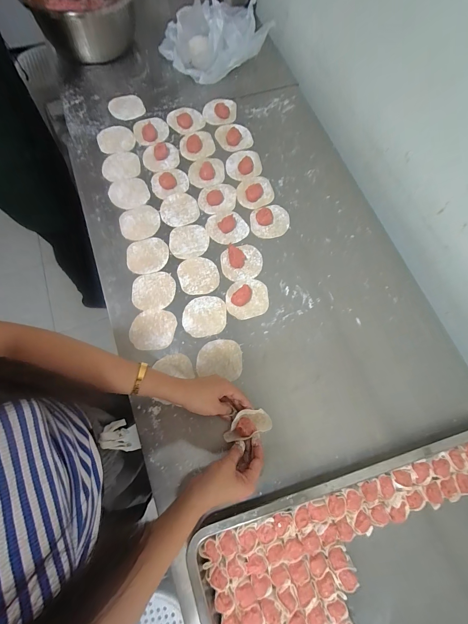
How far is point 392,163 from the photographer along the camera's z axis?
636mm

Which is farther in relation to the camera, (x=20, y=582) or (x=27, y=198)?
(x=27, y=198)

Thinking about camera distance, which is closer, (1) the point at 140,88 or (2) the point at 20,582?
(2) the point at 20,582

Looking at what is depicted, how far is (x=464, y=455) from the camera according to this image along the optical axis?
469 millimetres

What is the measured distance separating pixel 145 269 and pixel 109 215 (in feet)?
0.524

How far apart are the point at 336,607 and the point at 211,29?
1.154m

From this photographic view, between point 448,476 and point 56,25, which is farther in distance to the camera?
point 56,25

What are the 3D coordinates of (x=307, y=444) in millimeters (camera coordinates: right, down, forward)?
(124, 233, 490)

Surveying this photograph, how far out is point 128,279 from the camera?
565 millimetres

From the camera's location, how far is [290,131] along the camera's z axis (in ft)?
2.431

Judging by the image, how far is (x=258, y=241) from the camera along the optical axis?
2.046 feet

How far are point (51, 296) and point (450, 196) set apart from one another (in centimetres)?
149.2

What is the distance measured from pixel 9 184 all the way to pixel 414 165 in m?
1.099

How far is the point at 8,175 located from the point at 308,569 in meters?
1.215

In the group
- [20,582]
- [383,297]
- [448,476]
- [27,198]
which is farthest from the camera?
[27,198]

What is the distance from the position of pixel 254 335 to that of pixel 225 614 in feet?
1.356

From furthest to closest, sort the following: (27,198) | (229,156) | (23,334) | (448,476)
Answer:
(27,198)
(229,156)
(448,476)
(23,334)

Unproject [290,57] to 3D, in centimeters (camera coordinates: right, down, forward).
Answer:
(14.6, -68.7, 82.9)

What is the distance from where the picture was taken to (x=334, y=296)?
58.7cm

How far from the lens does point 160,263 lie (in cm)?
58.5

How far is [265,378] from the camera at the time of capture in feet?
1.704

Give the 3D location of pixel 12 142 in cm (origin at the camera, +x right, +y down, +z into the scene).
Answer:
(-65.8, -49.5, 81.1)

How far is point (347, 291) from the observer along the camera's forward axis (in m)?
0.595
